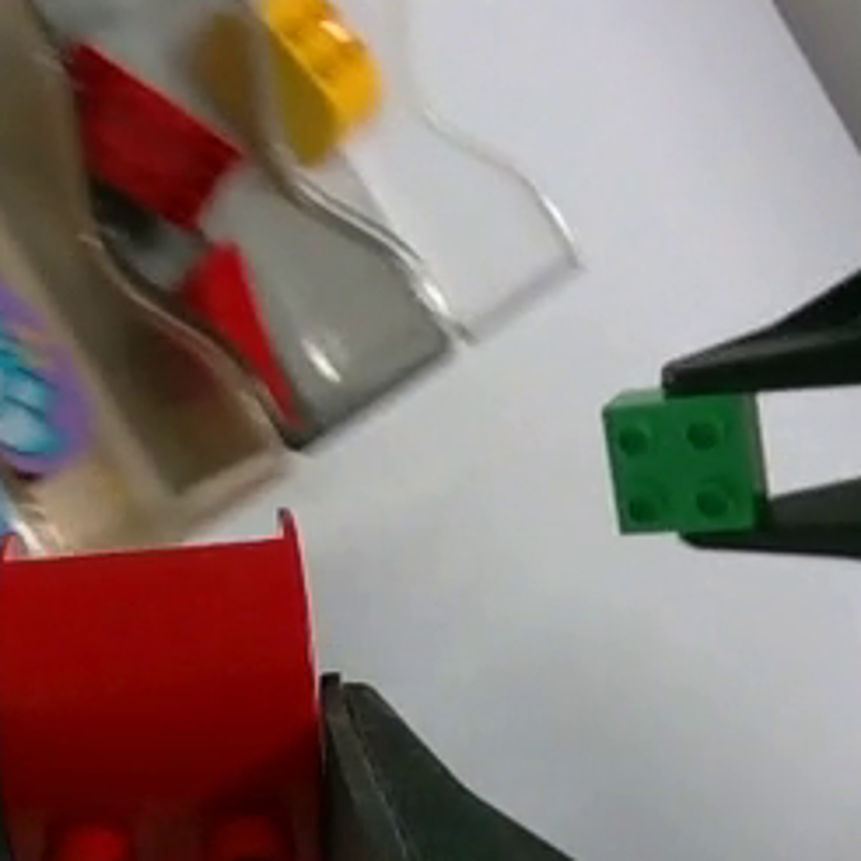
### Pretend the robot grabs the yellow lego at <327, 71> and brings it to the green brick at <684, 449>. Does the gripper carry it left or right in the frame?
right

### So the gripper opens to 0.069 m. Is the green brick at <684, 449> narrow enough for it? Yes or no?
Yes

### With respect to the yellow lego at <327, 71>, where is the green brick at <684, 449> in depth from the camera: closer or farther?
closer

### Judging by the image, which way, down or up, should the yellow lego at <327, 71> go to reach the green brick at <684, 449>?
down

